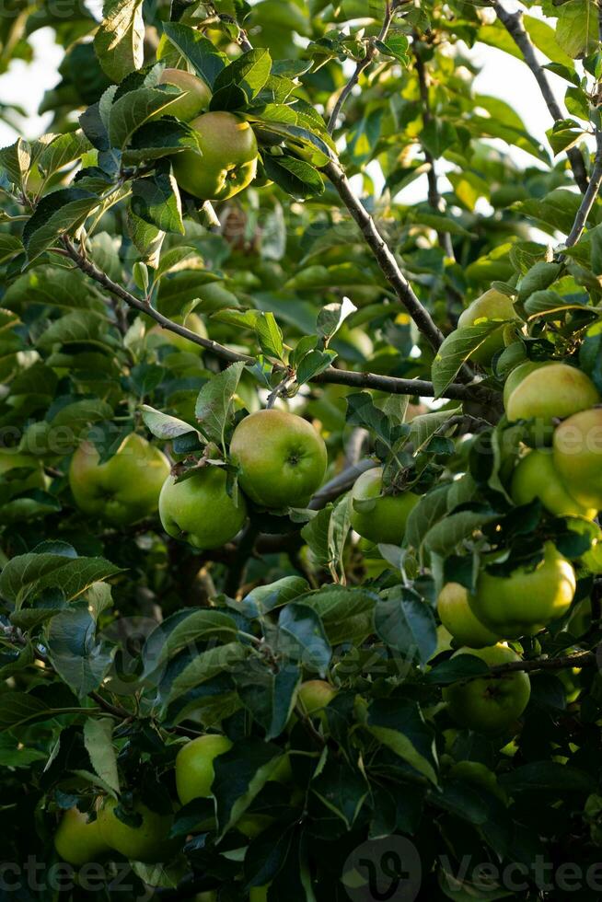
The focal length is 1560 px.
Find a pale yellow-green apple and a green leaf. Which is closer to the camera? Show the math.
Pale yellow-green apple: pixel (525, 595), depth ~ 94.8 cm
Green leaf: pixel (218, 402), depth ~ 112.5 cm
Compare the depths: 94.8 < 112.5
Closer: pale yellow-green apple
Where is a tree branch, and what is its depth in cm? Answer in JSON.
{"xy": [232, 357], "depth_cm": 116.5}
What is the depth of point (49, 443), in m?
1.58
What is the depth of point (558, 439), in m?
0.95
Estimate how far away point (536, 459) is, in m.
0.96
